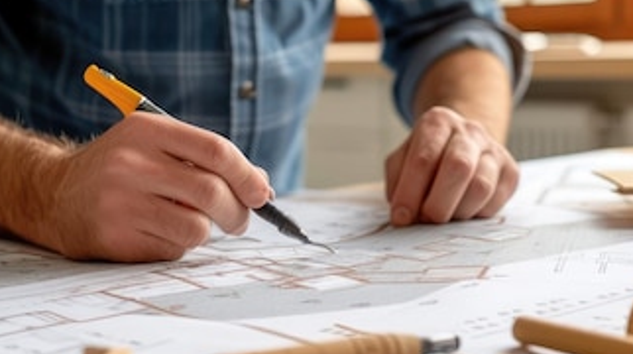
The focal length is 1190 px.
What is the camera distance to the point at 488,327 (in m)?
0.71

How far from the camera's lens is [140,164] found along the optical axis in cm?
91

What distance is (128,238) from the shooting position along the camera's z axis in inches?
36.1

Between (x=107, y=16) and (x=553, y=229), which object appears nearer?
(x=553, y=229)

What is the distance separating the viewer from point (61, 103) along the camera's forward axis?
4.72ft

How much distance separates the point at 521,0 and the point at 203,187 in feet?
8.52

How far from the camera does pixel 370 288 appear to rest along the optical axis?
2.74 ft

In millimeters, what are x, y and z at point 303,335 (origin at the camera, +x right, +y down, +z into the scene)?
(-8, 94, 702)

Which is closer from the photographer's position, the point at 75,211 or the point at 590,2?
the point at 75,211

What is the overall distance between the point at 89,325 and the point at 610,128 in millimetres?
2244

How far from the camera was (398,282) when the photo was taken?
853 millimetres

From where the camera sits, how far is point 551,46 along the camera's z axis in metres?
2.80

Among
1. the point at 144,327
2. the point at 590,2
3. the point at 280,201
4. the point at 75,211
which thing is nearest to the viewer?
the point at 144,327

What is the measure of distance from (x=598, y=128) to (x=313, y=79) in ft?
4.41

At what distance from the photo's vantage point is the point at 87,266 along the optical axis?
0.92 m

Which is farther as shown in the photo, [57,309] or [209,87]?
[209,87]

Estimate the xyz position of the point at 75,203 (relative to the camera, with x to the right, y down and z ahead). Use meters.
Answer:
(-0.19, 0.02, 0.93)

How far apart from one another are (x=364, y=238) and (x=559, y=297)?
28 centimetres

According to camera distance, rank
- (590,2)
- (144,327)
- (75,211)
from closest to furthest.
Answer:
(144,327), (75,211), (590,2)

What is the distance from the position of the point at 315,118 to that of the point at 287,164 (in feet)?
5.16

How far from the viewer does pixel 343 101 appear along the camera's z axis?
3.19m

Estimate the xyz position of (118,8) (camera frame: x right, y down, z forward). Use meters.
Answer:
(-0.23, -0.20, 1.41)

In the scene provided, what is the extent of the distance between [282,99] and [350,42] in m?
2.05
